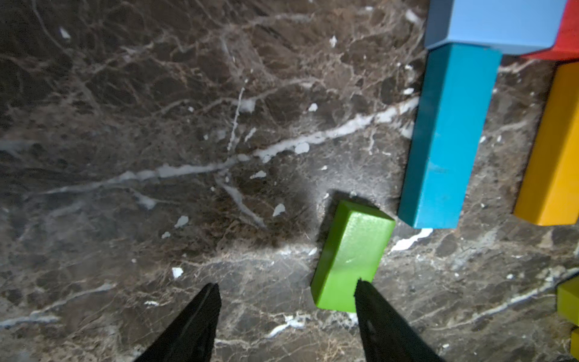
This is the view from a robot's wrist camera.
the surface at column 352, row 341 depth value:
15.1 cm
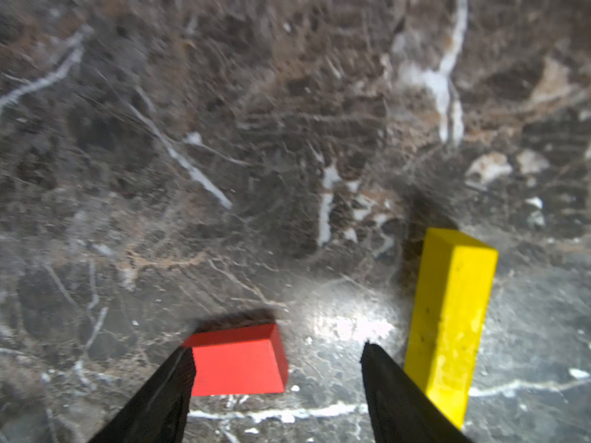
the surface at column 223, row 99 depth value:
12.8 cm
